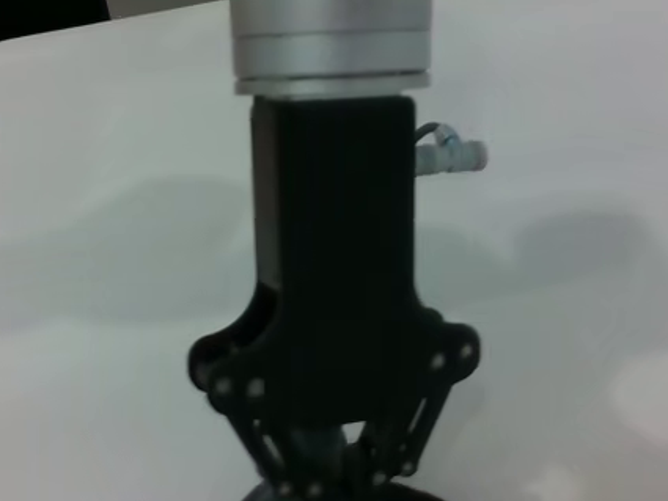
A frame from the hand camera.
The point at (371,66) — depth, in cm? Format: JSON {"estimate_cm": 27.6}
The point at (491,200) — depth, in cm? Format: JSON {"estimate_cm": 49.3}
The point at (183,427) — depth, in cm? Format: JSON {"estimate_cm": 39.0}
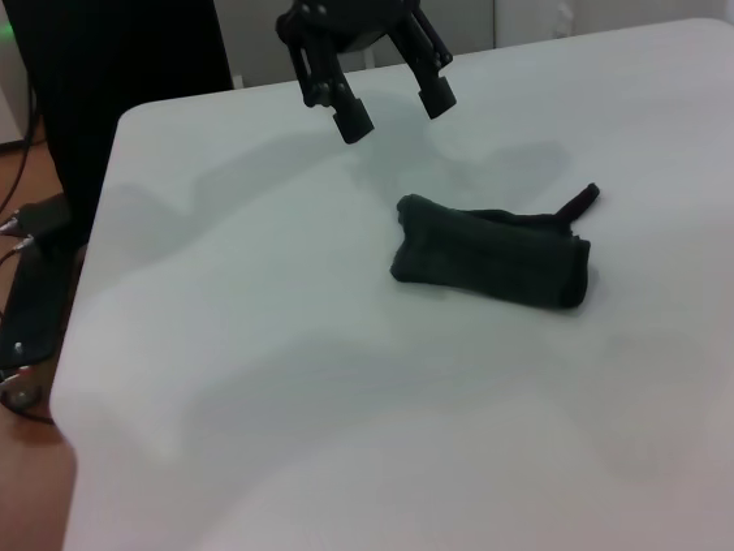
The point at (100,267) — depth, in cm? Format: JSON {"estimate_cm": 54.7}
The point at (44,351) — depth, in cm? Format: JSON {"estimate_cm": 155.4}
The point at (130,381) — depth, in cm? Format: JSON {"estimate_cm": 46.1}
